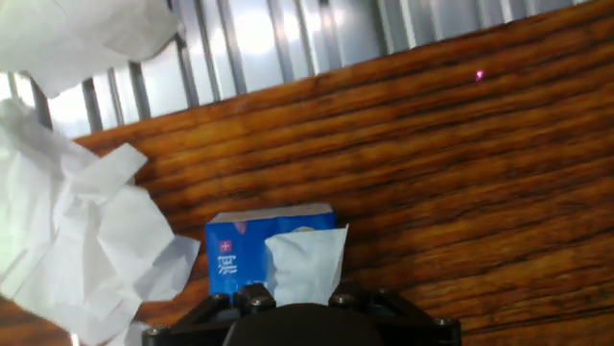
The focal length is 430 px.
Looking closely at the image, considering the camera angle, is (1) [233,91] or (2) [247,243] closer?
(2) [247,243]

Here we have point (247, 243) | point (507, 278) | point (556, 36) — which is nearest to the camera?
point (247, 243)

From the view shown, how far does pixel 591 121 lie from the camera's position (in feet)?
1.079

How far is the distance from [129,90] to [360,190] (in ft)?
0.634

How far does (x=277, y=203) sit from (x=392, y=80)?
0.129 m

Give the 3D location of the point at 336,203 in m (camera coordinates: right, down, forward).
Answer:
(0.021, 0.027, 0.339)

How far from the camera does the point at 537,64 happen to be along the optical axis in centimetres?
32.5

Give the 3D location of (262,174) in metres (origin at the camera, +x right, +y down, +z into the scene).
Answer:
(-0.037, 0.004, 0.337)

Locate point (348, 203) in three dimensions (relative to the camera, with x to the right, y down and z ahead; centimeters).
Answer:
(3.0, 2.7, 33.9)

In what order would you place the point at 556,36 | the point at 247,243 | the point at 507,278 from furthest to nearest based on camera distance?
the point at 507,278, the point at 556,36, the point at 247,243

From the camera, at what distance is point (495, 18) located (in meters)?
0.322

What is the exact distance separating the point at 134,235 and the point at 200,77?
0.414ft

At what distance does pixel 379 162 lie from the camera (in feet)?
1.099

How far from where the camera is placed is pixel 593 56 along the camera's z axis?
1.061 feet

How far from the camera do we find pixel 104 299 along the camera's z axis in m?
0.343

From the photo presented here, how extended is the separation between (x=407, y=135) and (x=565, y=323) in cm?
19.9

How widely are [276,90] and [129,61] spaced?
113 millimetres

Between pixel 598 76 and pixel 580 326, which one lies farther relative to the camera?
pixel 580 326

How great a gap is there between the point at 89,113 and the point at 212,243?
143mm

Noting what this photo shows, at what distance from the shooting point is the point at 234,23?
326 mm

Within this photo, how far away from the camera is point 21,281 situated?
0.346 m

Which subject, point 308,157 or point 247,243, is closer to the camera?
point 247,243

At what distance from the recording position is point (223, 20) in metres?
0.326
